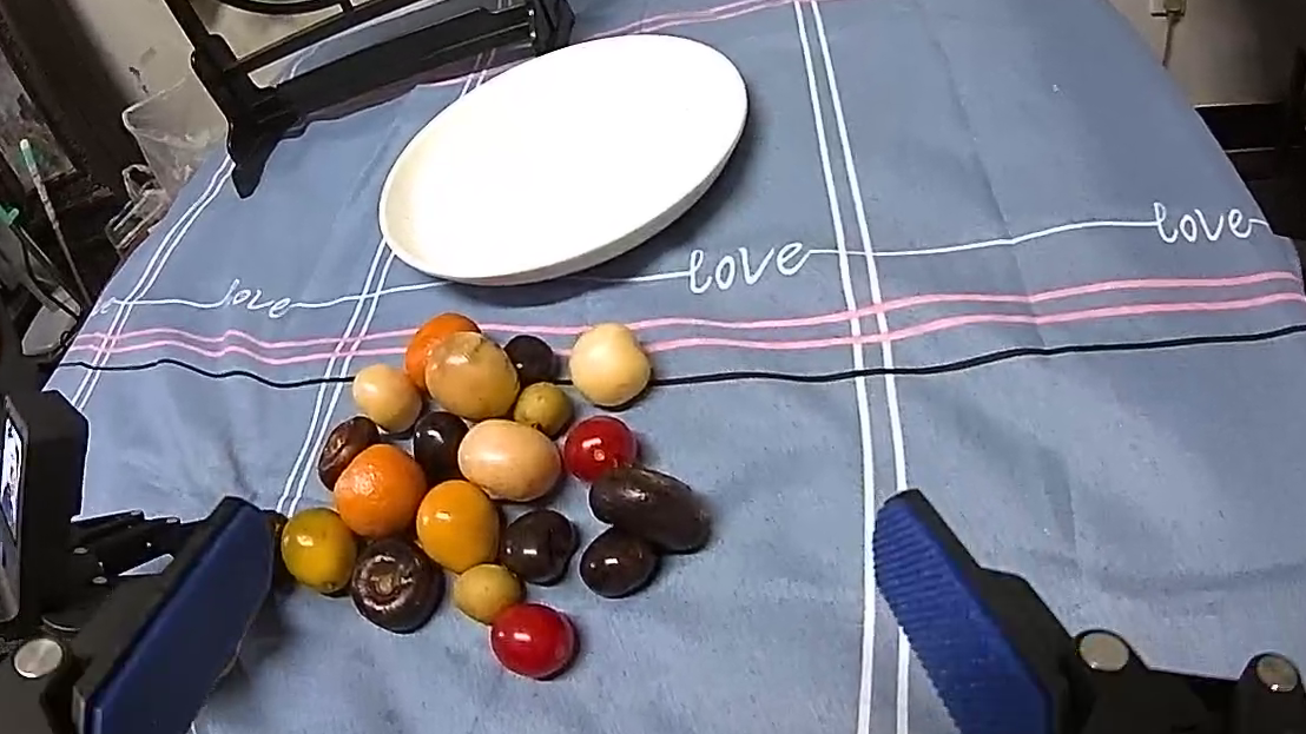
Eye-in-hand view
| object width the dark round fruit at [535, 547] (cm) | 3.0 |
| viewer distance to the white plate (cm) | 49.7 |
